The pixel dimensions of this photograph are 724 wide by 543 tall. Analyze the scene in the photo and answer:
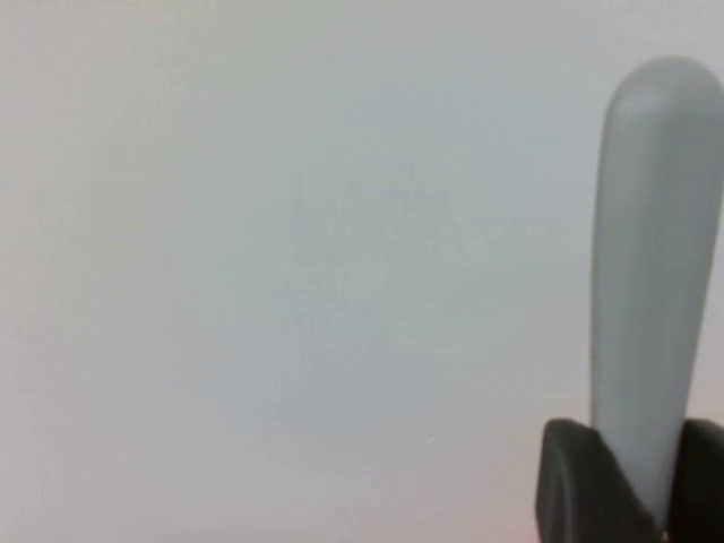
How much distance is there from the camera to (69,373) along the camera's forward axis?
1.452ft

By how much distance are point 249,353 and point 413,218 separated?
12.5 cm

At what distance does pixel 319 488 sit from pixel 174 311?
12.6 cm

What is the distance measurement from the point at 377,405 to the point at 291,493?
0.281ft

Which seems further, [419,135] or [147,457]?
[147,457]

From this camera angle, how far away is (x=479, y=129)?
0.281 meters

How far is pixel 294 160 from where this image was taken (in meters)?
0.325

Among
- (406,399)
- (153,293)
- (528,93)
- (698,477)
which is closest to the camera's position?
(698,477)

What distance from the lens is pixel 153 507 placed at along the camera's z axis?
1.453 ft

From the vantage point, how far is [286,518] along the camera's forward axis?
39.1 centimetres

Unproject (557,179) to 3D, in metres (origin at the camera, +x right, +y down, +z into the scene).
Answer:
(0.078, -0.042, 0.272)

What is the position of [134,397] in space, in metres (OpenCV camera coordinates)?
(-0.138, 0.068, 0.422)

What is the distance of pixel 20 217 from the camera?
0.422 m

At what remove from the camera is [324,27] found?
0.988ft

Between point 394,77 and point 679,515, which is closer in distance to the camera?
point 679,515

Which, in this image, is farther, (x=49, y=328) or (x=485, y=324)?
(x=49, y=328)

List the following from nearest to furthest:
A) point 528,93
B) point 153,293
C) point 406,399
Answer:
point 528,93 < point 406,399 < point 153,293

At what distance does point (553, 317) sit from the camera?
287 mm

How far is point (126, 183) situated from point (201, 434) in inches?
5.91

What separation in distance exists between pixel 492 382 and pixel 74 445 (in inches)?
11.81

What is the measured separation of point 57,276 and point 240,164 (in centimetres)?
15.9

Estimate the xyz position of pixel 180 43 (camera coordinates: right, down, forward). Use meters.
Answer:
(-0.088, -0.119, 0.338)

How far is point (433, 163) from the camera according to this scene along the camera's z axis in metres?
0.294
